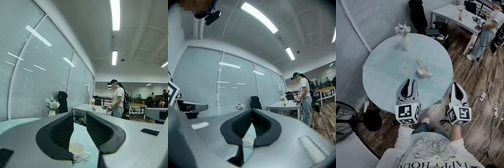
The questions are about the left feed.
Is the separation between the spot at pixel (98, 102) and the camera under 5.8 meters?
yes
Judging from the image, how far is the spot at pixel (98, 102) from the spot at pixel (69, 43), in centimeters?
around 271.6 centimeters
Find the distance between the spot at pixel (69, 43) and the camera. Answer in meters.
around 1.402 meters
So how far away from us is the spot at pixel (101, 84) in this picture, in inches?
around 192.9 inches
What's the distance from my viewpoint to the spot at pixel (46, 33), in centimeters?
around 78.4 centimeters
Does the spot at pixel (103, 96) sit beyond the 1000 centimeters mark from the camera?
no
